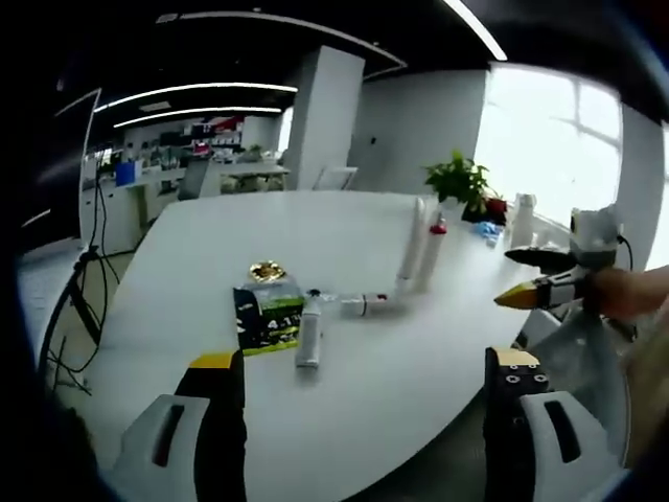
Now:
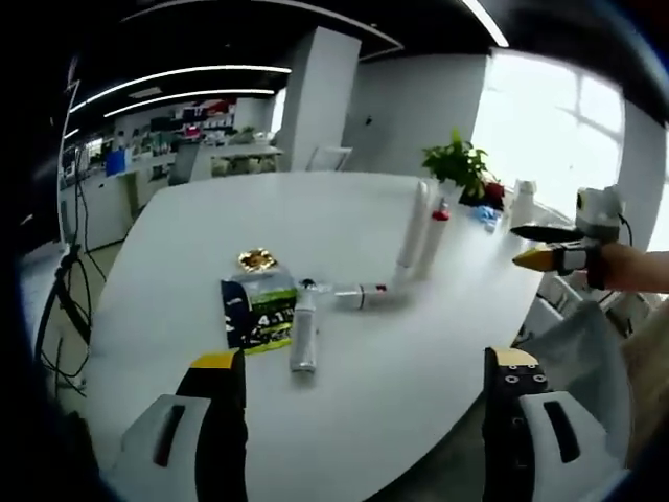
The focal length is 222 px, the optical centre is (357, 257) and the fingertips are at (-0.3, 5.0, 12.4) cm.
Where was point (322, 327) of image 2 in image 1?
[327, 331]
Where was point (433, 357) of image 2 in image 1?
[431, 360]
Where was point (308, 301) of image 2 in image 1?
[314, 307]
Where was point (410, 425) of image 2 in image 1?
[407, 421]
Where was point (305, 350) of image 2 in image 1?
[310, 349]
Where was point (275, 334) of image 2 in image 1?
[283, 336]
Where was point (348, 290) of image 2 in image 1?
[351, 298]
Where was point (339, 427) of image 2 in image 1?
[339, 421]
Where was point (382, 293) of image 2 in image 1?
[383, 301]
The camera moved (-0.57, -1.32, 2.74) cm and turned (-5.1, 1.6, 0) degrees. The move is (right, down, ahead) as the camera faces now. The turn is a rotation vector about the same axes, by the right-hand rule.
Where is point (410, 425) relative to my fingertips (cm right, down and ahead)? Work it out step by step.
In image 1: (407, 421)
Lens distortion: too large to triangulate
Depth by eye ≈ 17.6 cm
Right of the camera ≈ 5.5 cm
Down from the camera ≈ 17.4 cm
Offset = (right, down, depth) - fingertips = (5.5, 17.4, 17.6) - (-0.3, 5.0, 12.4) = (5.8, 12.4, 5.2) cm
Between the fingers? no
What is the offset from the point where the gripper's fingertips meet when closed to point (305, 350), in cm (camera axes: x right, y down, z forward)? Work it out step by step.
In image 1: (310, 349)
Lens distortion: small
With the camera's turn undone = (310, 349) rotated by (5.1, -1.6, 0) degrees = (305, 327)
Parallax in y = 327 - 350 = -23 px
Pixels from centre = 327 - 257 = 70 px
Depth = (focal length · move down - pixels from centre · move ahead) / parallax = (222 · (-1.32) - 70 · 2.74) / (-23) = (-293.04 - 191.8) / (-23) = -484.84 / (-23) = 21.1 cm
Right of the camera ≈ -5.3 cm
Down from the camera ≈ 9.7 cm
Offset = (right, down, depth) - fingertips = (-5.3, 9.7, 21.1) - (-0.3, 5.0, 12.4) = (-5.0, 4.7, 8.7) cm
Between the fingers? no
